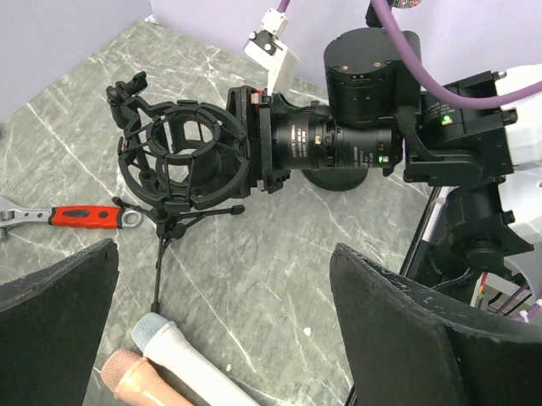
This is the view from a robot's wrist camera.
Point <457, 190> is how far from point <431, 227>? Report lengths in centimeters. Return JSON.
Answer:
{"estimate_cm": 12.6}
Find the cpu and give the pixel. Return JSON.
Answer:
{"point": null}
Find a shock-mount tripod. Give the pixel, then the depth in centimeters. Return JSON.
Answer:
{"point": [181, 156], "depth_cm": 26.4}
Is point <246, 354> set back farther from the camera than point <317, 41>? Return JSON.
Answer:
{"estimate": false}
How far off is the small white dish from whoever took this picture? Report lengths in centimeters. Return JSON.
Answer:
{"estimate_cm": null}
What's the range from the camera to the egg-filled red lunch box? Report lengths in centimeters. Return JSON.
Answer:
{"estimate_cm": null}
